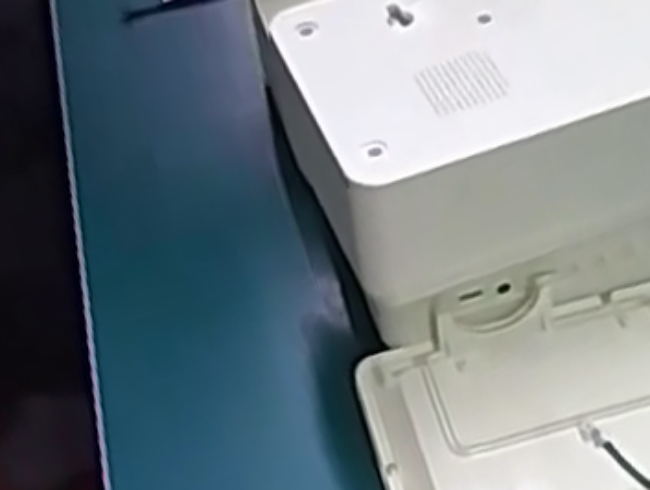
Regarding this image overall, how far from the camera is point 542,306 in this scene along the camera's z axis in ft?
1.46

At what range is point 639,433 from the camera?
408mm

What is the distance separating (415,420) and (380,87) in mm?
114

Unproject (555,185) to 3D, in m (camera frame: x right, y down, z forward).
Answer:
(0.074, -0.019, 0.395)

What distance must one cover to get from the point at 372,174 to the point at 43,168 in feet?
1.31

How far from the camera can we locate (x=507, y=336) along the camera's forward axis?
0.44 m

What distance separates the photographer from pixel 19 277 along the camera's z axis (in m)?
0.80

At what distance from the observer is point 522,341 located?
0.44 m

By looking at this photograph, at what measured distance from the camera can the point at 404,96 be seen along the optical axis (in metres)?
0.40

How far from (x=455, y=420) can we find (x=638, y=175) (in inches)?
4.05

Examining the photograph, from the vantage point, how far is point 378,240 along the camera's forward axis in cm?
38.8

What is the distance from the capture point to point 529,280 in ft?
1.47

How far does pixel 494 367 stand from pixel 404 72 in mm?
110

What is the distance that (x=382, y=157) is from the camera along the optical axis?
0.38m

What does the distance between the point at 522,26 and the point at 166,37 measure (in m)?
0.28

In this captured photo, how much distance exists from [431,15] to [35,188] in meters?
0.38

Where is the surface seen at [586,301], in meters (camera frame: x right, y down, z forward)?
(0.097, 0.021, 0.457)

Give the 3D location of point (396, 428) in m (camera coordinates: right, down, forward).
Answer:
(0.025, 0.063, 0.433)
